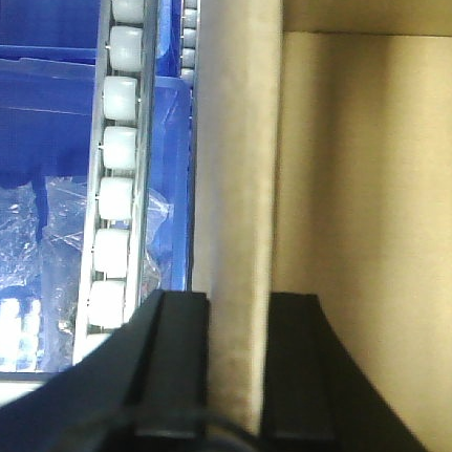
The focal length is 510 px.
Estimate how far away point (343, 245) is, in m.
0.332
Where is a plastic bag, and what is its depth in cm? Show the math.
Pixel: (9, 218)
Edge pixels: (3, 188), (22, 285)
Apparent size = √((22 - 3)² + (285 - 188)²) = 99 px
Physical size ≈ 16.5 cm
Depth = focal length × physical size / apparent size = 510 × 16.5 / 99 = 85.0 cm
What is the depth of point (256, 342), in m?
0.090
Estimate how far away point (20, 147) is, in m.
0.881
